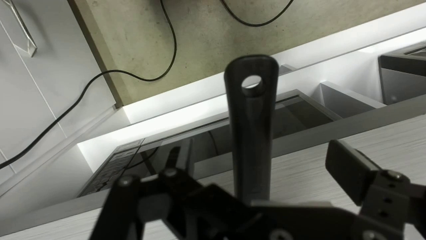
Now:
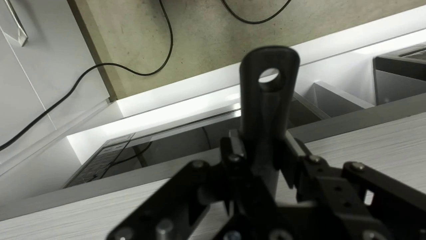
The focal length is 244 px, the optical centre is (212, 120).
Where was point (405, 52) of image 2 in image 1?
[410, 50]
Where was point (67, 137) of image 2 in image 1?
[77, 145]
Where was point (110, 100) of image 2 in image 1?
[116, 106]
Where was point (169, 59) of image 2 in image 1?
[173, 64]
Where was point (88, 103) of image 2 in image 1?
[95, 111]
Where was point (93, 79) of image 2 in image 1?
[99, 87]
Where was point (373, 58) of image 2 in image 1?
[378, 57]
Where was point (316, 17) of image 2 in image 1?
[317, 17]
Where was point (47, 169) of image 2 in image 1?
[60, 177]
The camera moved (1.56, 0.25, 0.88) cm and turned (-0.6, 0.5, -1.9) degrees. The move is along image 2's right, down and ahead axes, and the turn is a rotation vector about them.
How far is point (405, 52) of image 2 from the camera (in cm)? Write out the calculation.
In image 1: (410, 50)
Lens distortion: small
Without the rotation = (410, 50) rotated by (0.6, -0.5, 1.9) degrees = (409, 54)
Disparity in x = 409 - 405 = 4 px, too small to triangulate
Estimated depth ≈ 54.3 cm
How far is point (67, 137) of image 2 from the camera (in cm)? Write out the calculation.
In image 1: (77, 145)
Lens distortion: small
Without the rotation = (77, 145) rotated by (0.6, -0.5, 1.9) degrees = (74, 138)
Disparity in x = 74 - 67 = 7 px, too small to triangulate
Estimated depth ≈ 72.8 cm
